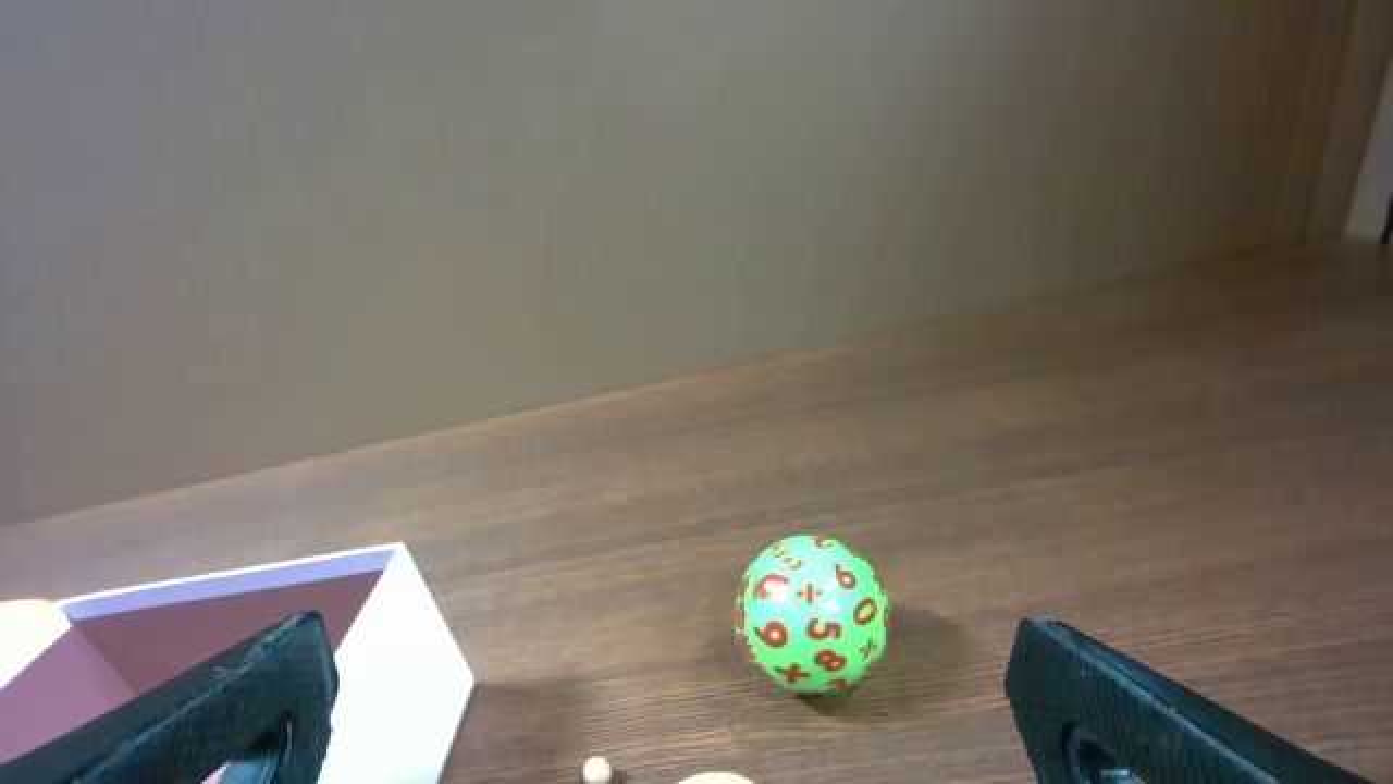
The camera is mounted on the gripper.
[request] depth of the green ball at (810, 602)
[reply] It's about 10.9 in away.
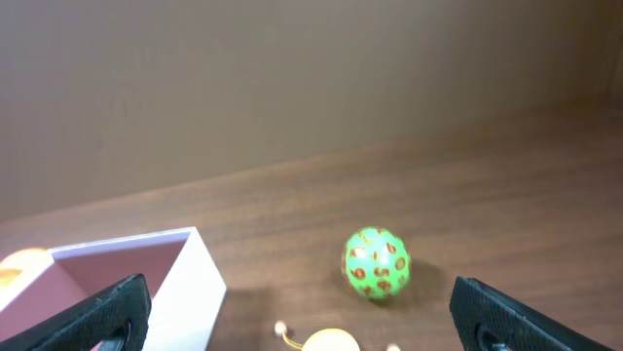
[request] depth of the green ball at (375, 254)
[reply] It's about 11.0 in away.
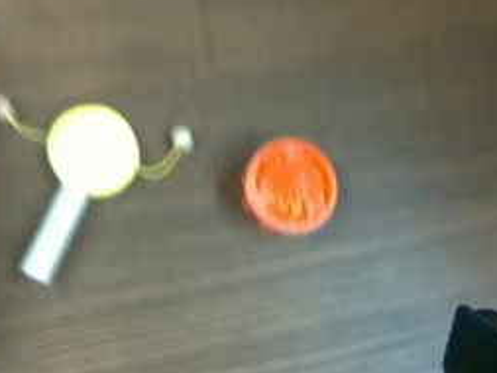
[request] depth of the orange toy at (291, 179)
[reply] It's about 13.9 in away.
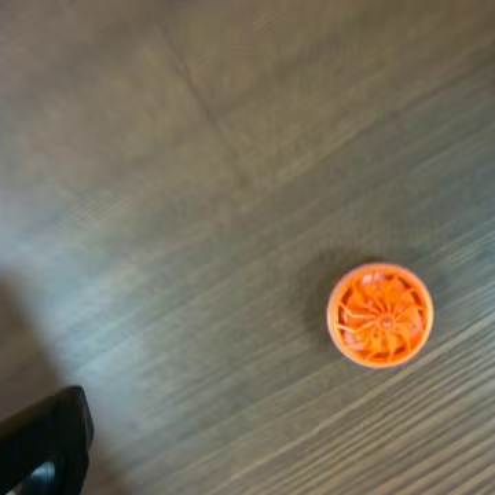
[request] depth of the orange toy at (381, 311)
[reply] It's about 8.5 in away.
